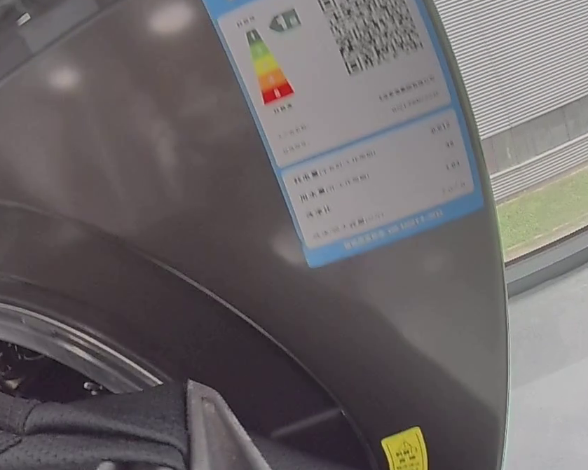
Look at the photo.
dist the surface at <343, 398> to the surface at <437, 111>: 0.124m
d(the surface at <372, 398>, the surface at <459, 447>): 0.063m
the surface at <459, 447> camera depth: 0.175m
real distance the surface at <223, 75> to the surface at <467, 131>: 0.086m
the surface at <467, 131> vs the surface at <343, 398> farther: The surface at <343, 398>
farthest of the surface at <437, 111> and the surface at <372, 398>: The surface at <372, 398>
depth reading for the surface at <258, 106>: 0.119m
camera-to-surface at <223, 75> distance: 0.115m
